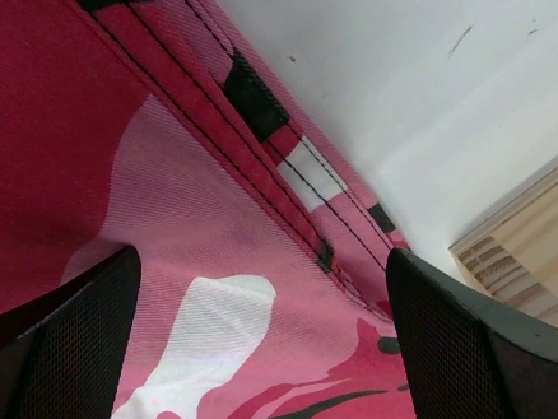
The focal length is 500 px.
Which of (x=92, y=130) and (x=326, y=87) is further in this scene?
(x=326, y=87)

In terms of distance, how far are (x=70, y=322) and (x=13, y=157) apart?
41mm

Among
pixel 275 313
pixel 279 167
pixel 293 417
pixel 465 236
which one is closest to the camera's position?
pixel 279 167

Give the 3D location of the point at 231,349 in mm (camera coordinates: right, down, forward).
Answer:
(-18, 52, 186)

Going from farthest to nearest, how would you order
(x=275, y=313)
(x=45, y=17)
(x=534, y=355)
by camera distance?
(x=275, y=313), (x=45, y=17), (x=534, y=355)

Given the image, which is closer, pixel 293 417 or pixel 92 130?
pixel 92 130

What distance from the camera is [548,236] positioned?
0.20 meters

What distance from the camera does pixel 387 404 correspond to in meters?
0.27

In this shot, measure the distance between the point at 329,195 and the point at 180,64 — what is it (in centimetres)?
6.8

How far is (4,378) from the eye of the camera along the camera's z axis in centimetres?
7.2

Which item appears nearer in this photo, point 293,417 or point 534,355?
point 534,355

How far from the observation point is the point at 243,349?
0.19 m

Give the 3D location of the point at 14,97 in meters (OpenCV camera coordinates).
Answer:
(-0.055, -0.023, 0.103)

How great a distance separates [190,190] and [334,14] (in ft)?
0.19

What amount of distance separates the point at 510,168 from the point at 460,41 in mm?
70

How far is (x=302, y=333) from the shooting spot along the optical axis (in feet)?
0.62

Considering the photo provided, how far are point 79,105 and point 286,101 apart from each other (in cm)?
5.3

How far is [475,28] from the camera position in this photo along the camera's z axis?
5.81 inches

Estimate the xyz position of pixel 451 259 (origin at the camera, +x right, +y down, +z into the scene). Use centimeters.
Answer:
(7.6, 2.2, 22.2)

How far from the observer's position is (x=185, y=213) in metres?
0.14

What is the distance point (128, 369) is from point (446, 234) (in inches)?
5.29

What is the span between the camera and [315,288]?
17.3 centimetres

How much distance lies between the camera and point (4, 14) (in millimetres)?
93
